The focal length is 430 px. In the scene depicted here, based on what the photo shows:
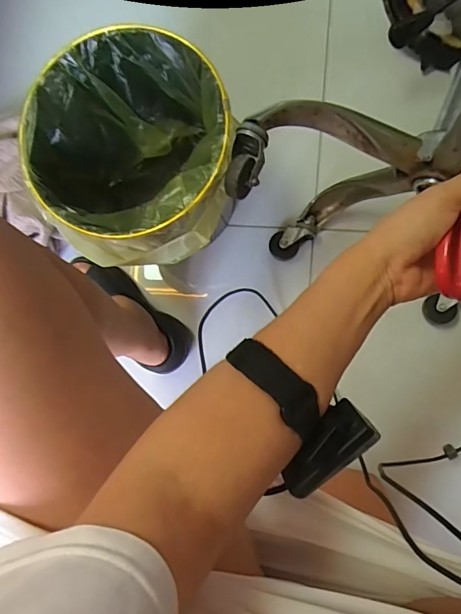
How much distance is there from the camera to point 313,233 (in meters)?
0.68

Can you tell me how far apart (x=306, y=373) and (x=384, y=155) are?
343mm

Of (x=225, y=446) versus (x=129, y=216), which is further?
(x=129, y=216)

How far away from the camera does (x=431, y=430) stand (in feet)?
2.06

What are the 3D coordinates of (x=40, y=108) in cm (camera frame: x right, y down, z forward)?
(-22.6, -23.5, 51.4)

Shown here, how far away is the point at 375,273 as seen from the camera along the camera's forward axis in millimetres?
297

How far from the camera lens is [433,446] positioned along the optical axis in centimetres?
62.2

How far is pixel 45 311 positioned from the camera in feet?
0.95

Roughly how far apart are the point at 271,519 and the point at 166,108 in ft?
1.79

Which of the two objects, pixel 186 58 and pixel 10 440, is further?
pixel 186 58

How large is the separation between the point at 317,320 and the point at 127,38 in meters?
0.45

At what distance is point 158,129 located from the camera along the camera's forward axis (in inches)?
24.81

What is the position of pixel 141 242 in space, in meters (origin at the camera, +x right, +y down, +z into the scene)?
(-0.105, -0.076, 0.508)

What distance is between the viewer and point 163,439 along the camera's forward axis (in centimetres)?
23.2

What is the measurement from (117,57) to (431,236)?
0.46 metres

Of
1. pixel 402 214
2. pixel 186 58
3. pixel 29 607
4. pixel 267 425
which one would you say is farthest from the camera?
pixel 186 58

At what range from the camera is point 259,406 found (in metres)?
0.25

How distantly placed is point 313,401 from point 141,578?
13.8 centimetres

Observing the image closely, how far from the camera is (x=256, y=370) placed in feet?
0.85

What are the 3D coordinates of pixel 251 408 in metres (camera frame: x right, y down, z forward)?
(0.012, 0.057, 0.243)

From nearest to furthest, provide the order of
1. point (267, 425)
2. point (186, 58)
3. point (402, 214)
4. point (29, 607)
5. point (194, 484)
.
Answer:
point (29, 607), point (194, 484), point (267, 425), point (402, 214), point (186, 58)

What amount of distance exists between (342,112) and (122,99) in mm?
297

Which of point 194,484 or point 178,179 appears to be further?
point 178,179
